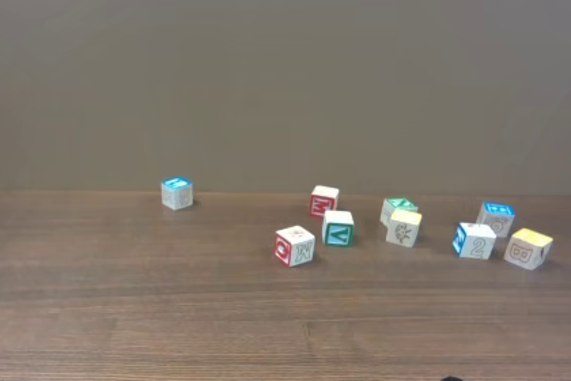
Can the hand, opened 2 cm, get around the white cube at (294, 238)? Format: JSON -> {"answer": false}
